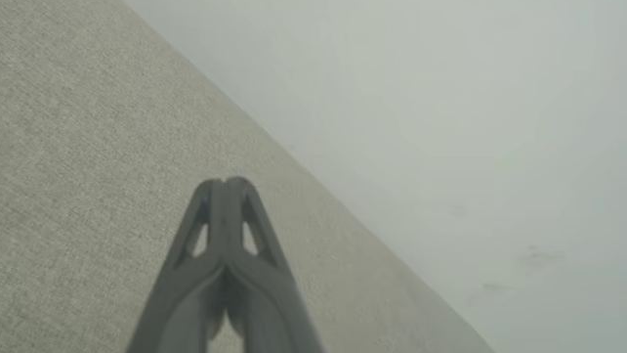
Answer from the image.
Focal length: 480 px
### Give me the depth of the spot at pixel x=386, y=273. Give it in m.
0.493 meters

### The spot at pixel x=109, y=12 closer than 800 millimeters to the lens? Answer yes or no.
yes

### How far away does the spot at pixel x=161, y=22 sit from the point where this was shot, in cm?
56.7 centimeters

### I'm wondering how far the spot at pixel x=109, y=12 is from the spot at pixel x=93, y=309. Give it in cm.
24.4 centimeters

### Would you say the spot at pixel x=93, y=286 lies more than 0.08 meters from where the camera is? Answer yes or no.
yes

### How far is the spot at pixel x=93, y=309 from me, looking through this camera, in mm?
192 millimeters

